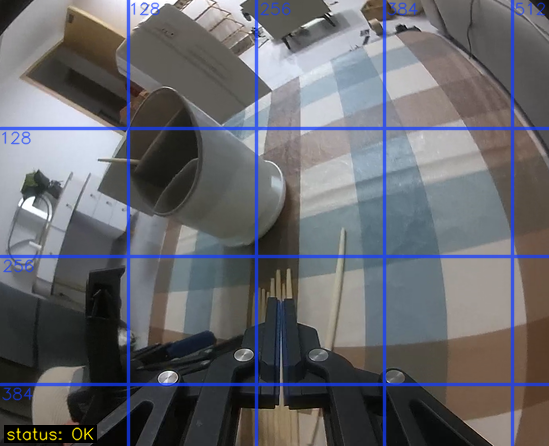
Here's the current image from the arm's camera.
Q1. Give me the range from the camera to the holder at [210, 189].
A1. 21.0cm

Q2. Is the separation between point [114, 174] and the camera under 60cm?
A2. no

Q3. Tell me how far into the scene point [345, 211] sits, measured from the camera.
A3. 22.2cm

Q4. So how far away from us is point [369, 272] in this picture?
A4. 18.4cm

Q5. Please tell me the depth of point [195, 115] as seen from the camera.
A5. 19.3cm

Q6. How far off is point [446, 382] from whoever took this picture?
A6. 10.9cm

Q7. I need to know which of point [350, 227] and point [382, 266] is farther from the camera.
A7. point [350, 227]

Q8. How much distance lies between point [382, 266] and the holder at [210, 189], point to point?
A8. 15.8cm

